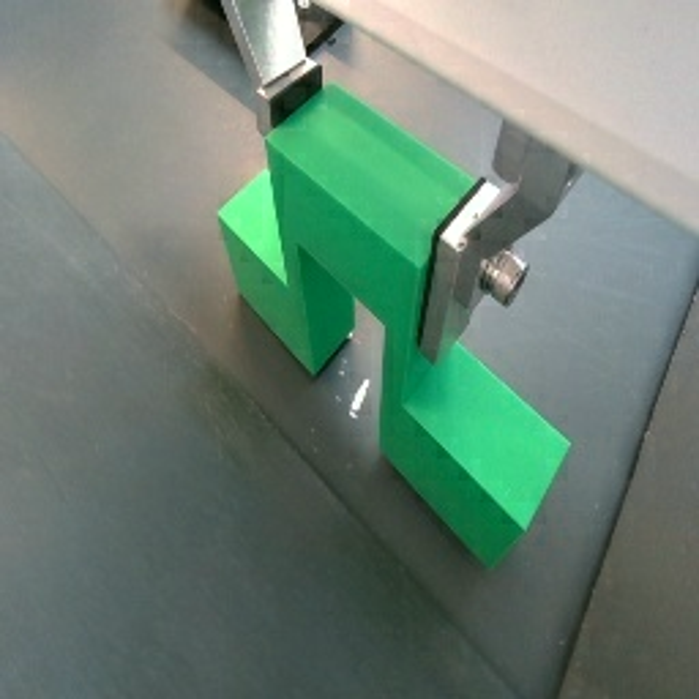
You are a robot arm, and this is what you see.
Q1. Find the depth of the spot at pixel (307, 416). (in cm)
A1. The camera is 20.9 centimeters from the spot at pixel (307, 416).

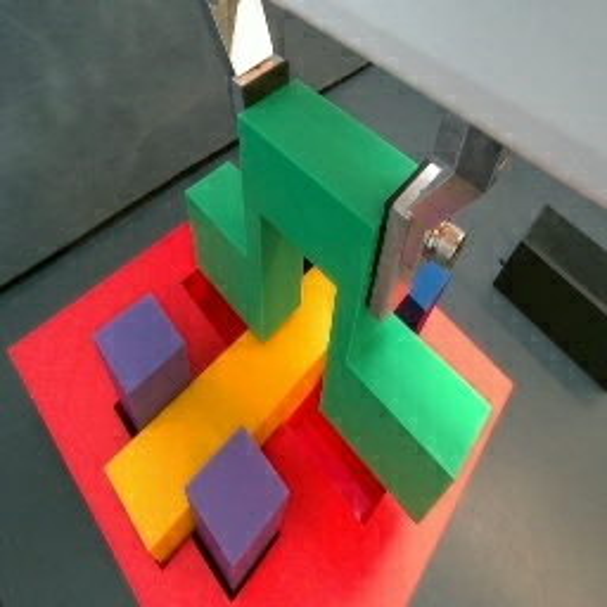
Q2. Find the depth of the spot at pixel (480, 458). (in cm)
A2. The camera is 28.3 centimeters from the spot at pixel (480, 458).

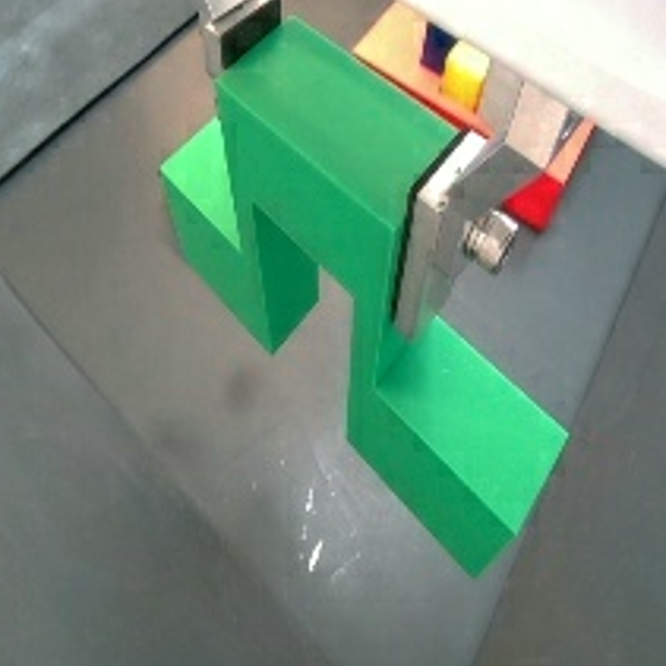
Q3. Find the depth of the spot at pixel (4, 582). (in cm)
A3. The camera is 24.6 centimeters from the spot at pixel (4, 582).

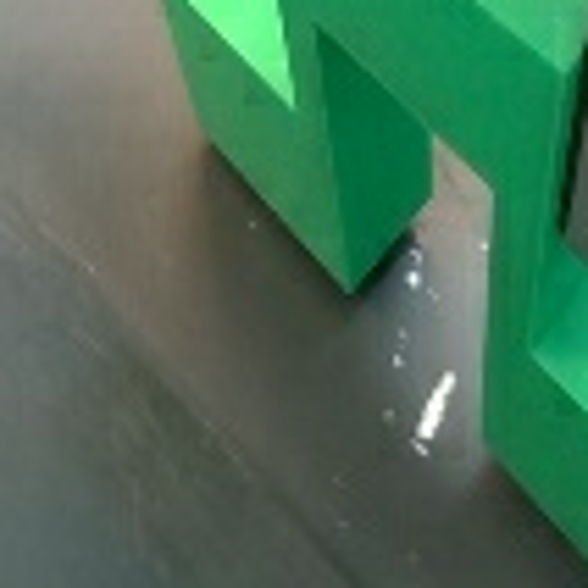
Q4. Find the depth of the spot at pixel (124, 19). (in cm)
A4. The camera is 26.2 centimeters from the spot at pixel (124, 19).

